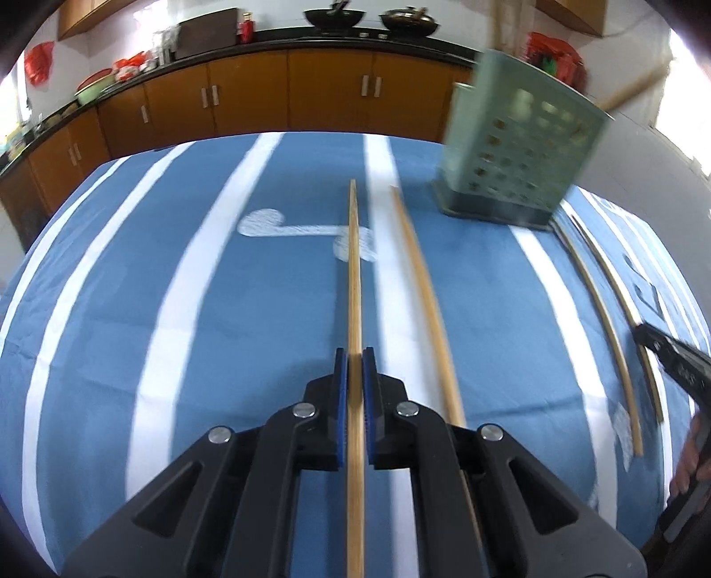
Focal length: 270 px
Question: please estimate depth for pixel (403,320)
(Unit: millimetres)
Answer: 151 millimetres

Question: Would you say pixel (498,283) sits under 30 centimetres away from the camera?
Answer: Yes

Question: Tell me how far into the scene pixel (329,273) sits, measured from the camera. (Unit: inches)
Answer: 6.6 inches

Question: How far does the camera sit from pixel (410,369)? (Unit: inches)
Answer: 5.2 inches

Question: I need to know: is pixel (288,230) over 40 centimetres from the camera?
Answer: No

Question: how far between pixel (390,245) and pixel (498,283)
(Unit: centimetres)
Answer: 8.3 centimetres

